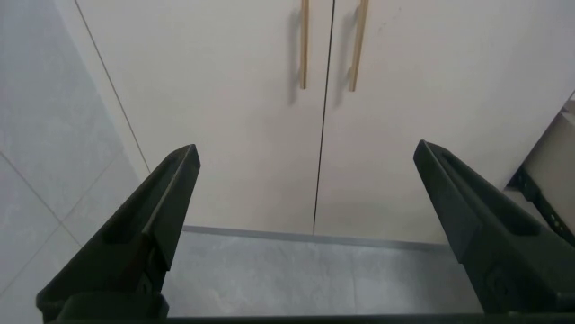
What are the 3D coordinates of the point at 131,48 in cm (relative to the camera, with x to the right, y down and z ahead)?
(-25.0, -19.0, 47.7)

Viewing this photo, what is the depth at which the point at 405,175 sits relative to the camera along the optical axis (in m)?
0.605

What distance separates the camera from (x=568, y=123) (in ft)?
1.558

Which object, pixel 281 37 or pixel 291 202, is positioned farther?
pixel 291 202

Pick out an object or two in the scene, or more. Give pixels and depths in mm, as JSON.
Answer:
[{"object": "cabinet doors", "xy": [269, 135], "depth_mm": 570}]

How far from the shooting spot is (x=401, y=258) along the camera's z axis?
33.43 inches

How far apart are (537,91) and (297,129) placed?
1.278 feet

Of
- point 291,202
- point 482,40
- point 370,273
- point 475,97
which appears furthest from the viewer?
point 370,273

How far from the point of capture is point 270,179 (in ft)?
2.153

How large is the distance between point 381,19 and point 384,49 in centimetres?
4.5

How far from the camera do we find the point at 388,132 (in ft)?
1.768

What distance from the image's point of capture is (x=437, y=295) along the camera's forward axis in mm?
777

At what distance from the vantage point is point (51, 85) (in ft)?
1.478

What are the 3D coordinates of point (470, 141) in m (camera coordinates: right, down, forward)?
(0.339, -0.042, 0.532)

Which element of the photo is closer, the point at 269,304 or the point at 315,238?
the point at 269,304

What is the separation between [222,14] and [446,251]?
0.858 meters

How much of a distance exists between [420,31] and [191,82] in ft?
1.208

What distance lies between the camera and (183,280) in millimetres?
799
